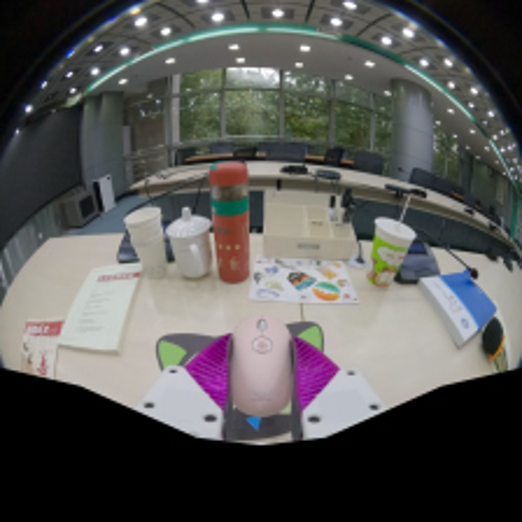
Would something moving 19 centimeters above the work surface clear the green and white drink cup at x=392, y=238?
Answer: Yes.
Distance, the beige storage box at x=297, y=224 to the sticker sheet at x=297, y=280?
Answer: 14.5 centimeters.
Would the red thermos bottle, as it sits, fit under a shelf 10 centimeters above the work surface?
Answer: No.
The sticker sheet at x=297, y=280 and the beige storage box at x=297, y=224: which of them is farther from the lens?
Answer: The beige storage box.
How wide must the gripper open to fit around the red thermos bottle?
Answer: 5.9 centimeters.
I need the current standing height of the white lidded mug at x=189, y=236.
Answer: 11.9 centimeters.
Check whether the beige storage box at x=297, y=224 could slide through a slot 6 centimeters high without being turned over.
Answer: No.
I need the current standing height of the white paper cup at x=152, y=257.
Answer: 8.6 centimeters.
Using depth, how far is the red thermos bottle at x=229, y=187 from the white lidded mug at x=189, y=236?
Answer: 11.0 centimeters.
